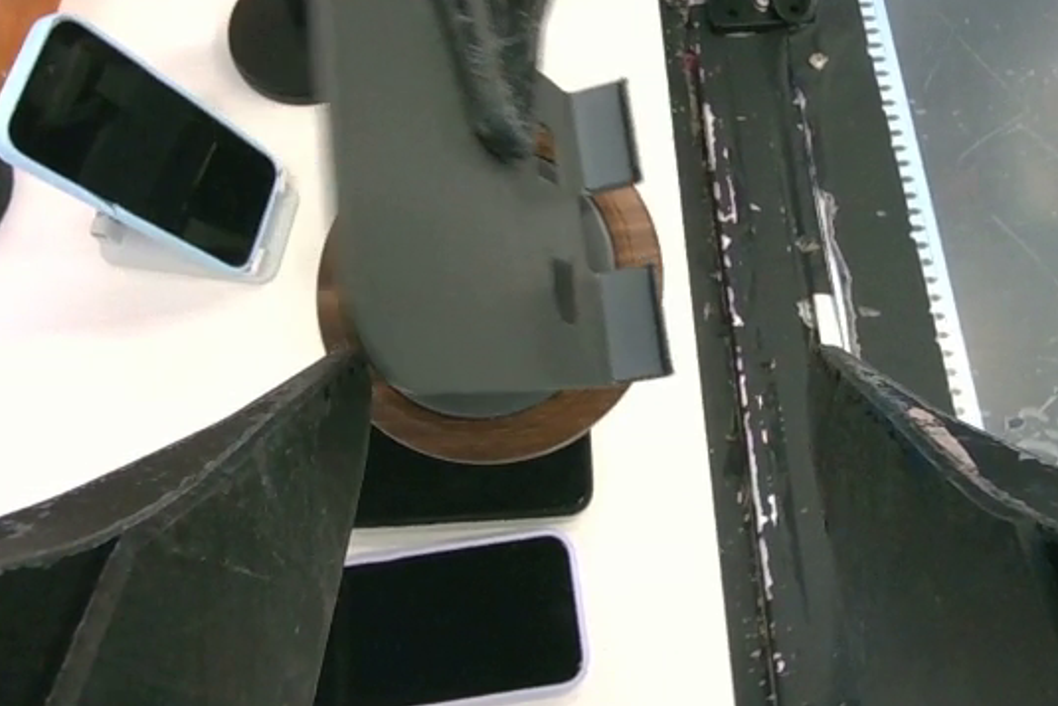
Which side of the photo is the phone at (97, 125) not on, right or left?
right
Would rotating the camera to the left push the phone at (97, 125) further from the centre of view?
no
